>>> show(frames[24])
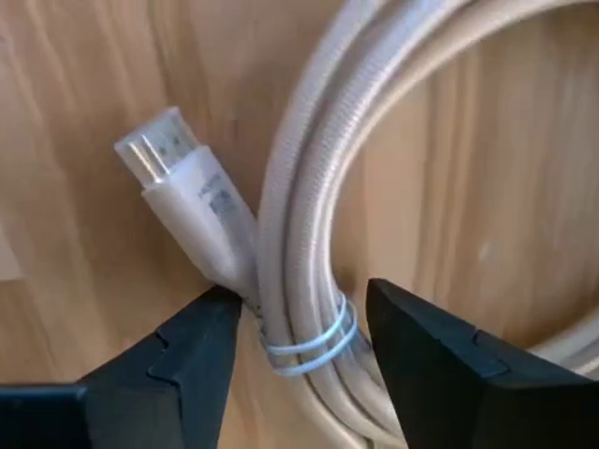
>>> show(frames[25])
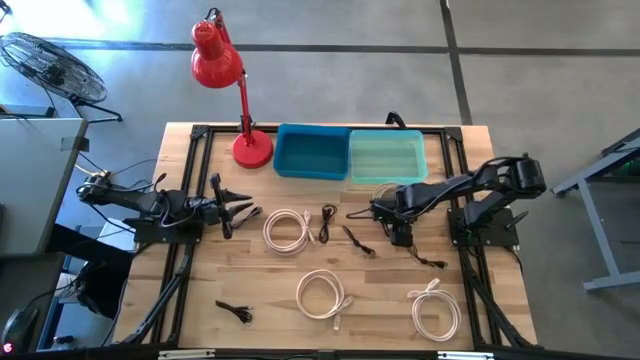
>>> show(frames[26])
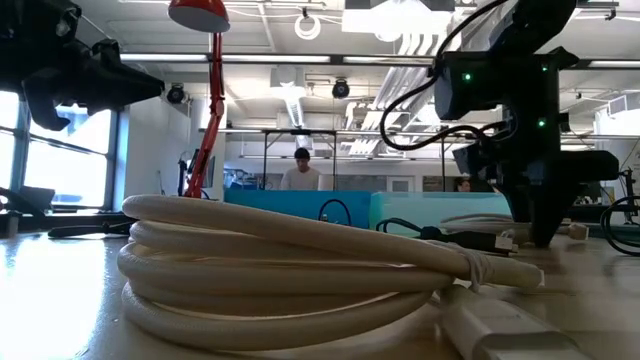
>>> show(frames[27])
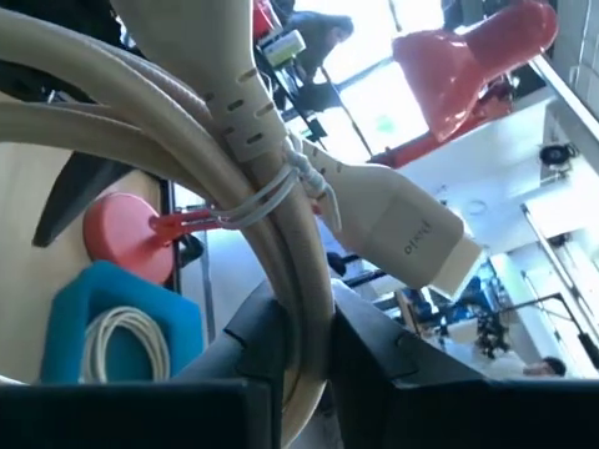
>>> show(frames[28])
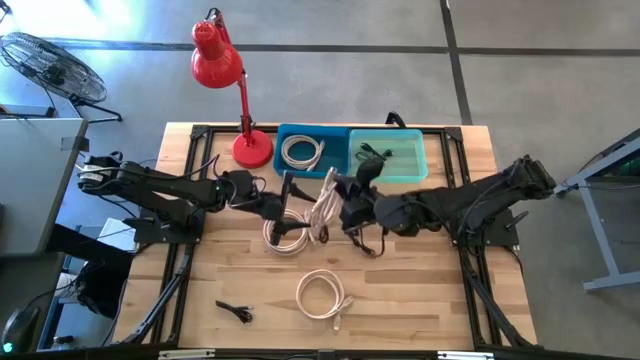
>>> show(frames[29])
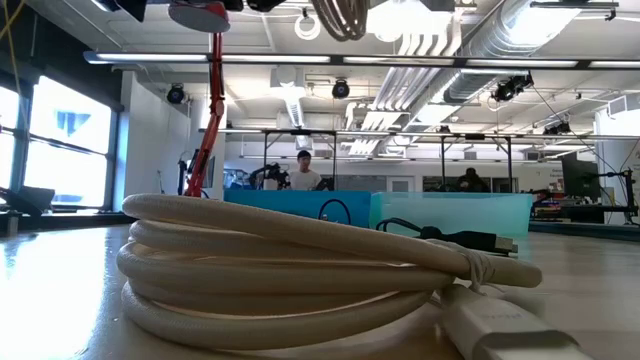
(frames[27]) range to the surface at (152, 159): 7.3 cm
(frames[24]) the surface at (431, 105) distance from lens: 9.6 cm
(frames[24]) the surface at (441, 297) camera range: 11.9 cm
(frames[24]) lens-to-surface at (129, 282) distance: 9.8 cm
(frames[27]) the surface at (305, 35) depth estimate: 286.0 cm
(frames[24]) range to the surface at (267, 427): 12.6 cm
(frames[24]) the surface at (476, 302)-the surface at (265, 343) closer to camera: the surface at (265, 343)
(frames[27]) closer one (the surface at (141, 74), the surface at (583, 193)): the surface at (141, 74)
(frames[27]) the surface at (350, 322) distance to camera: 7.9 cm
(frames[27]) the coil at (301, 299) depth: 8.8 cm
